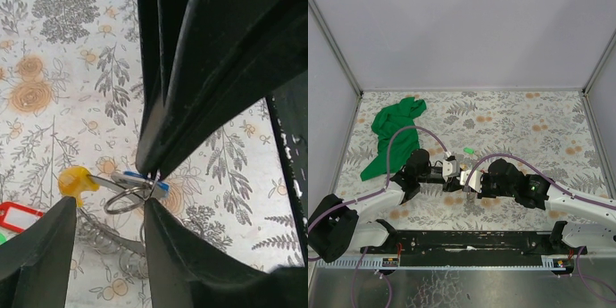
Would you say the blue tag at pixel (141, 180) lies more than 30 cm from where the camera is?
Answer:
No.
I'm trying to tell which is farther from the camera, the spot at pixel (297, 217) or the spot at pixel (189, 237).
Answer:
The spot at pixel (297, 217).
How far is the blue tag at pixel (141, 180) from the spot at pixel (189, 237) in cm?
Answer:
5.9 cm.
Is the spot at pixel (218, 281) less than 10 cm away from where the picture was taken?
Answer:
Yes.
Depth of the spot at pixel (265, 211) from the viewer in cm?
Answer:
29.1 cm.
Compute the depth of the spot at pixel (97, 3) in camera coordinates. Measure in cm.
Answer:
41.7 cm.
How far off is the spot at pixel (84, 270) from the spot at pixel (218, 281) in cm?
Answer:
21.9 cm.
